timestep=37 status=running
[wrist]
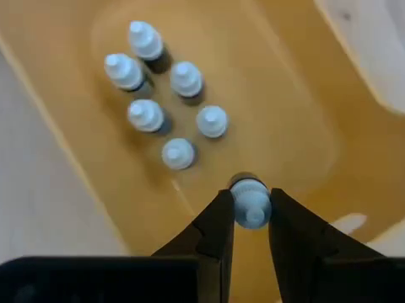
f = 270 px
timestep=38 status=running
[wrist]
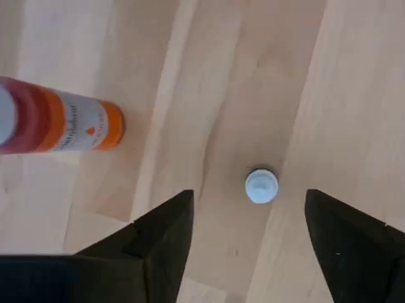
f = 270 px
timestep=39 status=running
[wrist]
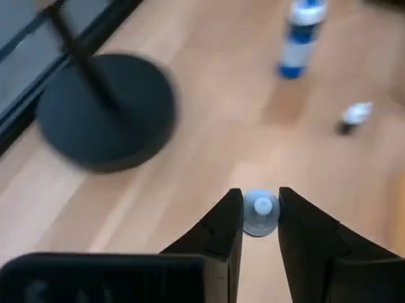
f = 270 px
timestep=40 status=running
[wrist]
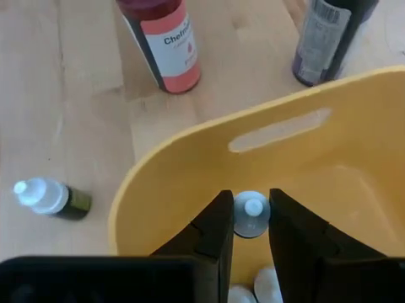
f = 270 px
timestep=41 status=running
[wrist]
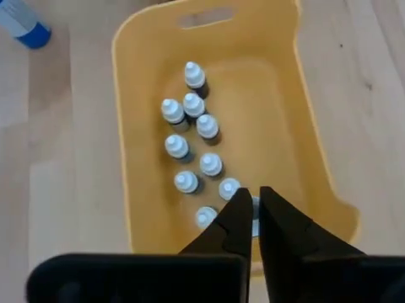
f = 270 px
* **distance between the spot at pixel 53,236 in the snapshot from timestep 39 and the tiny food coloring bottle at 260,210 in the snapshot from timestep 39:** 248 millimeters
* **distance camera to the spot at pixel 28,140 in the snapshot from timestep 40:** 207 millimeters
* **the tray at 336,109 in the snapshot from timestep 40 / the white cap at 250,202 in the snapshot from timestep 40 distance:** 61 millimeters
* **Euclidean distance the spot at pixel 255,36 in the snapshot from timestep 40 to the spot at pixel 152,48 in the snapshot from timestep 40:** 97 millimeters
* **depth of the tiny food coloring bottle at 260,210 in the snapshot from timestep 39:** 95 millimeters
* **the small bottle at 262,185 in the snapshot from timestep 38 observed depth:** 153 millimeters
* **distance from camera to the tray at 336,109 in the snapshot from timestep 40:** 117 millimeters
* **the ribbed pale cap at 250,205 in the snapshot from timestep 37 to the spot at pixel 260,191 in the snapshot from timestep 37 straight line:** 7 millimeters
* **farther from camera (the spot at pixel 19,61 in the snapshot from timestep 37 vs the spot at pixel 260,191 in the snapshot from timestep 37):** the spot at pixel 19,61 in the snapshot from timestep 37
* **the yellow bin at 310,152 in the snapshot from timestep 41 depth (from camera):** 237 millimeters
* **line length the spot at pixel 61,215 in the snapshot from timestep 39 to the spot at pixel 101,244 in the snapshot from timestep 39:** 53 millimeters
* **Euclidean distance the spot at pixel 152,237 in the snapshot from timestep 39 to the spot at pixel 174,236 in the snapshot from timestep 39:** 21 millimeters
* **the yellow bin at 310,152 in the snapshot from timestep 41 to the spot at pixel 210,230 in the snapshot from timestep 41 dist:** 193 millimeters
